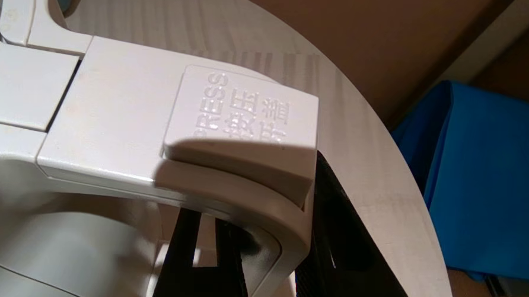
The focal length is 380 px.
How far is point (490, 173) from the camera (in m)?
0.464
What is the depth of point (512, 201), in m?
0.471
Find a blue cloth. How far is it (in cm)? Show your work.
Pixel: (509, 160)
Edges: (478, 272), (523, 101)
Apparent span = √((523 − 478)² + (272 − 101)²) = 177 px
Actual span ≈ 22.1 cm
Distance = focal length × actual span ÷ apparent span = 380 × 22.1 ÷ 177 = 47.4 cm
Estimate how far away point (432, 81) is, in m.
0.565
